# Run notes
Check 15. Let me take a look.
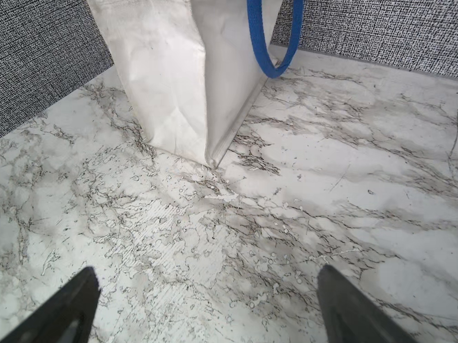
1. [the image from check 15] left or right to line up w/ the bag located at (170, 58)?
left
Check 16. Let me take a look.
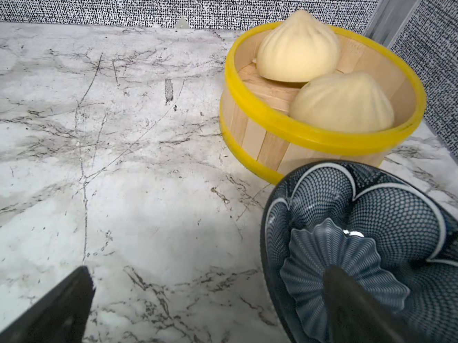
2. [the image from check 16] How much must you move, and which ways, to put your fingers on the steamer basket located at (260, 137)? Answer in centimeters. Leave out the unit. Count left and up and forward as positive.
-4.0, 1.7, 10.2
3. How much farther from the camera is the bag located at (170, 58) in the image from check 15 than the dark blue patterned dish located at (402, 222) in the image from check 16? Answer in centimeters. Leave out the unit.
15.8
